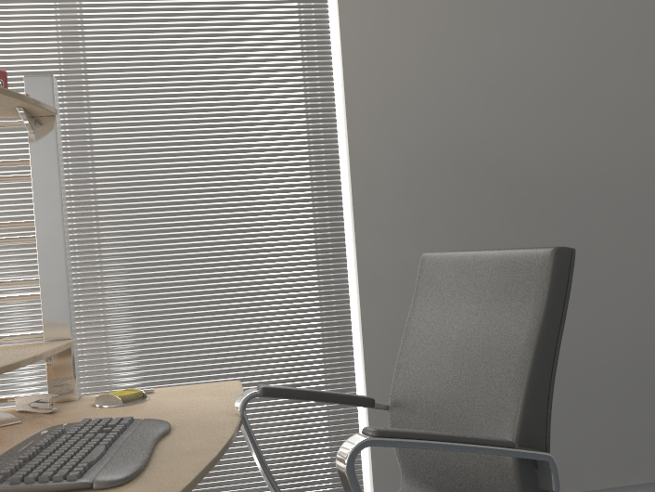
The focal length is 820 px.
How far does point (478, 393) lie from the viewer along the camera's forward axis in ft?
5.12

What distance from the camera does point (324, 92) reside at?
3.17m

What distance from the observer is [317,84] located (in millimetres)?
3159

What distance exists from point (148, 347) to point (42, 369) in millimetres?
384

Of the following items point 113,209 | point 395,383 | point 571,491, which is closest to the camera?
point 395,383

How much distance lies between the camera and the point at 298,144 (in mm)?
3142

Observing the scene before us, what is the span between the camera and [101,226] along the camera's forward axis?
302 centimetres

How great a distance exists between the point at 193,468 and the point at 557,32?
2.53m

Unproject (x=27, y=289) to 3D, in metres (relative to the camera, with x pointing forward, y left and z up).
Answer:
(2.97, 1.08, -0.16)

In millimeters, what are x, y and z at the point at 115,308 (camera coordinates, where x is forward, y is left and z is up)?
(3026, 778, -230)

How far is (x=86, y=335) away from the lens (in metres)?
3.00

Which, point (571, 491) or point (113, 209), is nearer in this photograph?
point (113, 209)

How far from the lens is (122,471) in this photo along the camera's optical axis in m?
1.30

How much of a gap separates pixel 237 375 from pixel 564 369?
129cm

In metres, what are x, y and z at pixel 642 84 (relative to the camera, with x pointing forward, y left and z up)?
(3.32, -1.27, 0.65)

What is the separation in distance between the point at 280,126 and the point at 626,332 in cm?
160

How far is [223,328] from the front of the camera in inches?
122

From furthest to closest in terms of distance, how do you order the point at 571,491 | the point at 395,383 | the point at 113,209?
the point at 571,491 > the point at 113,209 > the point at 395,383

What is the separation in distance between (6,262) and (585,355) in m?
2.23

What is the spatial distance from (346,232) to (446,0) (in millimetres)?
976

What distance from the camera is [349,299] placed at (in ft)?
10.4

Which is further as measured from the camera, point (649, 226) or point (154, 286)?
point (649, 226)
